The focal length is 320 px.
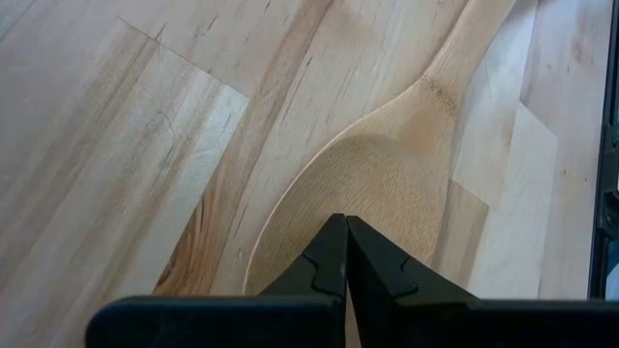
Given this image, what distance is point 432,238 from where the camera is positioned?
0.439ft

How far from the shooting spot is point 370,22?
13.1 centimetres

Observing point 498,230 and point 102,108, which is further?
point 498,230

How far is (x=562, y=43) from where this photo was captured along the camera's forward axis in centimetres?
19.9

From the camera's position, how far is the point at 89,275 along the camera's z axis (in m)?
0.084

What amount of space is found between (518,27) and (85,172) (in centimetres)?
21.6

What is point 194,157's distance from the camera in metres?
0.097

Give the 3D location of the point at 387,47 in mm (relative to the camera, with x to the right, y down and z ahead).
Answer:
(33, -54, 133)

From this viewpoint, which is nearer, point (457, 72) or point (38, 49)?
point (38, 49)

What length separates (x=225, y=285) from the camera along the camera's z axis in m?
0.098

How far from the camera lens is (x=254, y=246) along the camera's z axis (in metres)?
0.103

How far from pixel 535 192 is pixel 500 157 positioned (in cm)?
3.6

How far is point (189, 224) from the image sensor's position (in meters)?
0.095

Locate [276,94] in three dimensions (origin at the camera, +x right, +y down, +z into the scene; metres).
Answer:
(-0.012, -0.028, 0.110)

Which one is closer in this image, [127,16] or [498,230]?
[127,16]

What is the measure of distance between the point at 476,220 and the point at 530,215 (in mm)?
46

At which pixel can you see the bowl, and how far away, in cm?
(363, 180), 12.1 cm

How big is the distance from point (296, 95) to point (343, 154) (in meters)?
0.028
